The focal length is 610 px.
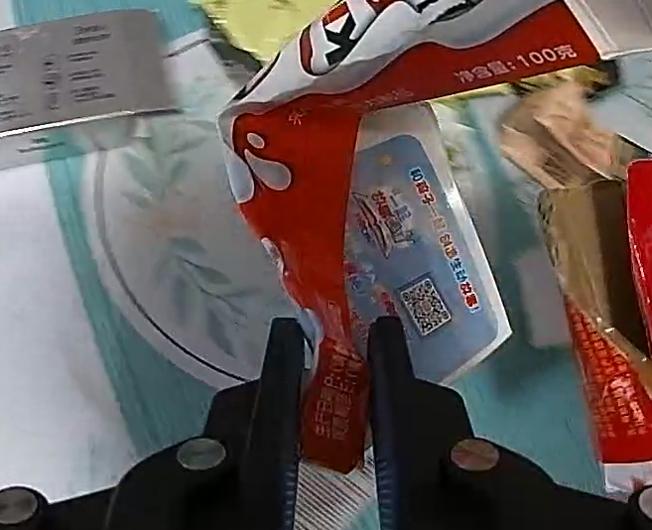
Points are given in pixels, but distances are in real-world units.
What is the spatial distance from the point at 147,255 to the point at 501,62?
197mm

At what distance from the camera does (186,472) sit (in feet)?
0.251

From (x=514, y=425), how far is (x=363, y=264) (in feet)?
0.577

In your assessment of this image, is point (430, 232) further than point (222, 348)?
No

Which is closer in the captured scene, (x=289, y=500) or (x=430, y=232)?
(x=289, y=500)

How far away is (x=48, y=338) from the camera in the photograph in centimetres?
23.6

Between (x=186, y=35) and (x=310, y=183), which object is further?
(x=186, y=35)

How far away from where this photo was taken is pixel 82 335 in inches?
9.51

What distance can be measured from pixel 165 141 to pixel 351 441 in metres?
0.201

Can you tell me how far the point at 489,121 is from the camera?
0.336m

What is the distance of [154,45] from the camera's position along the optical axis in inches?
10.59

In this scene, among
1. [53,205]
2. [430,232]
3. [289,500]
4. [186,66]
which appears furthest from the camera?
[186,66]

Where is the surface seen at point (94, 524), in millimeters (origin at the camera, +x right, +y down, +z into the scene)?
(-30, 35, 72)

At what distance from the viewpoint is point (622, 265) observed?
0.548ft

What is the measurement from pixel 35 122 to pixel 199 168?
0.262 feet

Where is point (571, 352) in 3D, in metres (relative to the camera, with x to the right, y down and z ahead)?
(0.129, 0.049, 0.304)

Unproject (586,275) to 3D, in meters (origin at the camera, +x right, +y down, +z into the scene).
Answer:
(0.074, 0.004, 0.163)

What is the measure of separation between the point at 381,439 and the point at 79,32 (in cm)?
24.8

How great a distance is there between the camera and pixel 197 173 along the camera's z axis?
0.277 meters

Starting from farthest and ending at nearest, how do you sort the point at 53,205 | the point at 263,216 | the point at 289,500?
the point at 53,205, the point at 263,216, the point at 289,500

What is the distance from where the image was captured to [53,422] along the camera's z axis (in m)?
0.228

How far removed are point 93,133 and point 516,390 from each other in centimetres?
23.4

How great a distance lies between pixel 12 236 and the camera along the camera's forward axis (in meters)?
0.244
